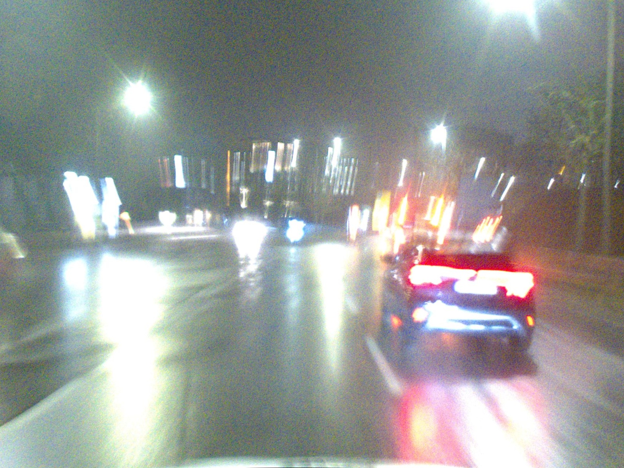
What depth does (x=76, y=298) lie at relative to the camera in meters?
13.1

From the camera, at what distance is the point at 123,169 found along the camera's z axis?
150 feet

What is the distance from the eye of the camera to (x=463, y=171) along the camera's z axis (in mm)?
43863

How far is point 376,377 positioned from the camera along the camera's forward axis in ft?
22.8

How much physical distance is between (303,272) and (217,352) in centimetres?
4789

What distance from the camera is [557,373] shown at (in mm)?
7428

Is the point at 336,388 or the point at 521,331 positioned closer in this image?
the point at 336,388

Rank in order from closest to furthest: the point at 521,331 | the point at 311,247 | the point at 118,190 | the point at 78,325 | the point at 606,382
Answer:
the point at 606,382 < the point at 521,331 < the point at 78,325 < the point at 118,190 < the point at 311,247

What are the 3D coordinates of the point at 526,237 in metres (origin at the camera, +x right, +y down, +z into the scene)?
(2.55, 0.04, 7.55)

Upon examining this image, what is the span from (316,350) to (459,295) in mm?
2048

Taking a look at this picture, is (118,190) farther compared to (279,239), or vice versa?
(279,239)

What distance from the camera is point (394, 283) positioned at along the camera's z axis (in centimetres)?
754

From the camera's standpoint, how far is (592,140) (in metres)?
19.6

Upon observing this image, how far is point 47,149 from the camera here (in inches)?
1270

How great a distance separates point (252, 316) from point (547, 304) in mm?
5675

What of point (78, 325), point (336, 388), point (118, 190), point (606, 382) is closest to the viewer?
point (336, 388)

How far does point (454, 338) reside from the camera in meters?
7.43

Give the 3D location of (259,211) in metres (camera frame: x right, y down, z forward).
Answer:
(-4.66, -1.92, 55.91)

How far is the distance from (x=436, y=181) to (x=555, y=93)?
2415 centimetres

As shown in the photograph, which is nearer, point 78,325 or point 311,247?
point 78,325

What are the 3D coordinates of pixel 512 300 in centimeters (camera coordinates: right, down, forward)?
(235, 74, 746)

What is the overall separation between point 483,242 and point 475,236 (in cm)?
15

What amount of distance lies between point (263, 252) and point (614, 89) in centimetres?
4010
